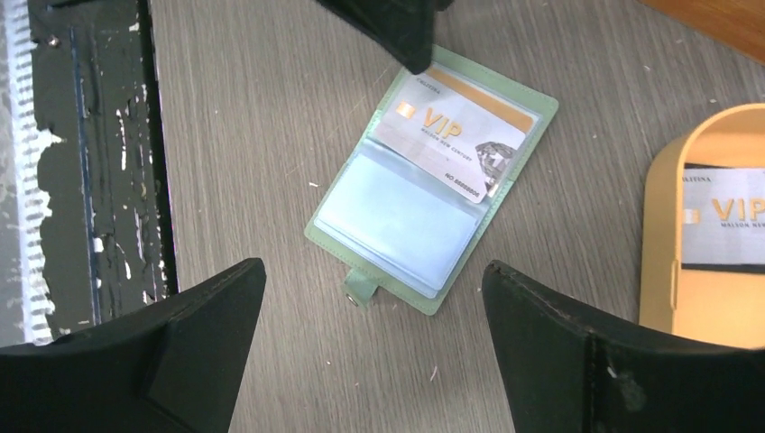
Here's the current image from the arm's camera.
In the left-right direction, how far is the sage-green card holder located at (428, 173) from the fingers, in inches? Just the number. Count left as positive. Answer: -1.4
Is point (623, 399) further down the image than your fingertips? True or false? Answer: True.
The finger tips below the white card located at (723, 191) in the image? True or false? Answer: True.
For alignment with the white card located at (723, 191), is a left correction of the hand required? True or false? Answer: False.
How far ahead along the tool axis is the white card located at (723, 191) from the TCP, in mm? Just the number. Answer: 70
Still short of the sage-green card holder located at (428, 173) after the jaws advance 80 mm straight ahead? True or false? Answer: True.
